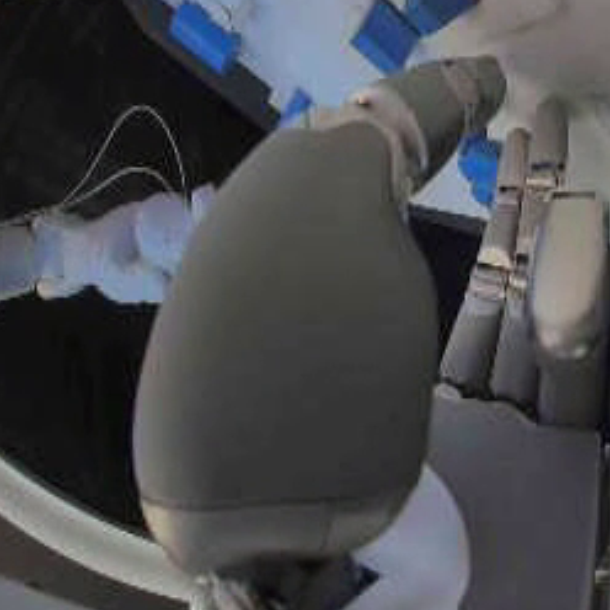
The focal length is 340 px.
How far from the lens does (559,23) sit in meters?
0.07

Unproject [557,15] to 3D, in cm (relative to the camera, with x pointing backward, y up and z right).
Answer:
(-6.3, 6.9, 7.2)

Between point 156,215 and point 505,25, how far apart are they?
1.444 feet

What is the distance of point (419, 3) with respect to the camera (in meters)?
0.07

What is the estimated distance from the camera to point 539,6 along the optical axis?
2.42 inches

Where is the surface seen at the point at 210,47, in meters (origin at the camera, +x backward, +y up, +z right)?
(-0.263, 0.171, -0.096)

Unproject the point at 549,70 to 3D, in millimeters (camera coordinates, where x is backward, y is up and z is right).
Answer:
(-83, 66, 85)

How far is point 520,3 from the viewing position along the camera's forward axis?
2.58 inches

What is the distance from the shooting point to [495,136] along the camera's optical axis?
148 mm

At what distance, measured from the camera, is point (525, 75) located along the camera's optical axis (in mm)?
95

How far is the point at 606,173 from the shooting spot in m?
0.10

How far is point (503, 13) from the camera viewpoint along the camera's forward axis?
7.3 cm

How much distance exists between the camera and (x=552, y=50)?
76 millimetres
